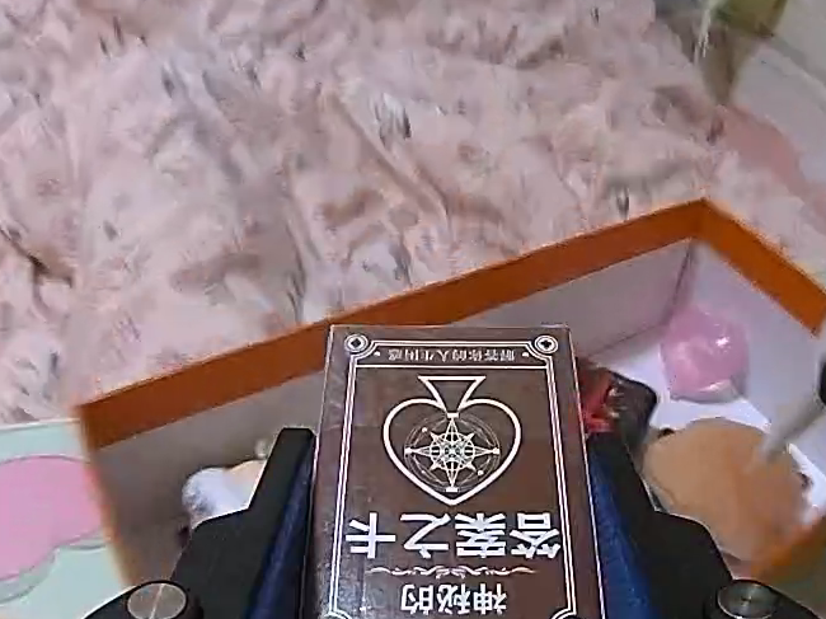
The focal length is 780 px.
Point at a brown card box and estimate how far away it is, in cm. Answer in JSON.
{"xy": [449, 568], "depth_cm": 9.8}
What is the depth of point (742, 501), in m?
0.23
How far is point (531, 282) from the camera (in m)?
0.27
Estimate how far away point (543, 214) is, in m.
0.70
